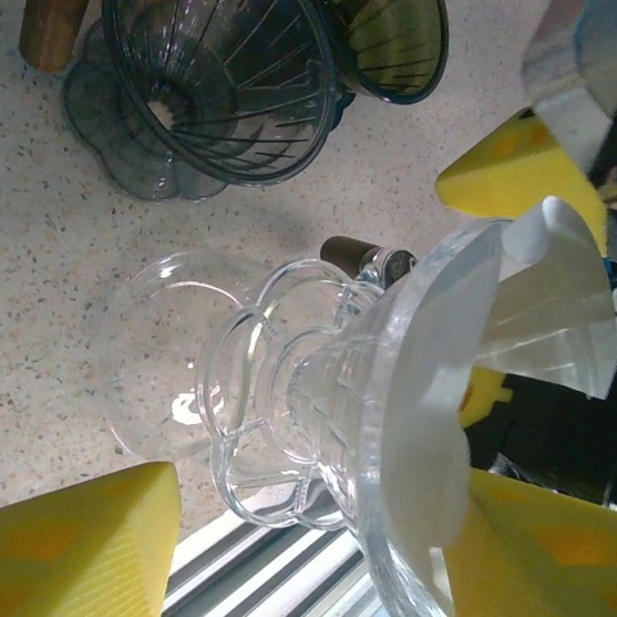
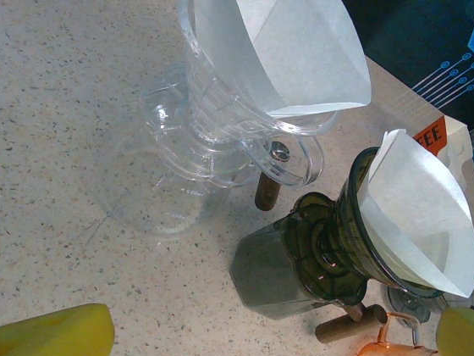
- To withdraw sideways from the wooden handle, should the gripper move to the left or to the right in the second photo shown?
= left
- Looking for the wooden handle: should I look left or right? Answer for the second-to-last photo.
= left
